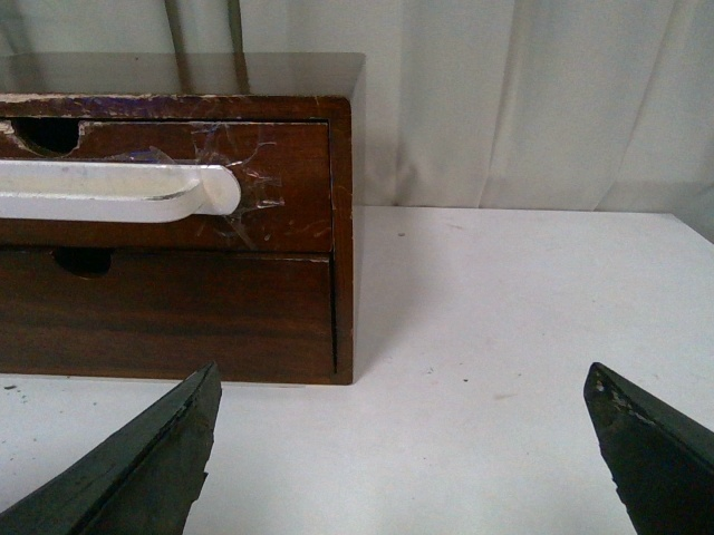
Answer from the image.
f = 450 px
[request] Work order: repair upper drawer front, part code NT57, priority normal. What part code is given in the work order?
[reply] The part code in the work order is NT57.
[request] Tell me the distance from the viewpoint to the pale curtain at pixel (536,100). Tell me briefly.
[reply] Depth: 54 cm.
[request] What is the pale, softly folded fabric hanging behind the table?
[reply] It is a curtain.
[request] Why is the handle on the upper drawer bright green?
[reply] The handle on the upper drawer is white, not bright green.
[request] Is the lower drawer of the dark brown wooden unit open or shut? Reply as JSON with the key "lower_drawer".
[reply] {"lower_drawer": "shut"}
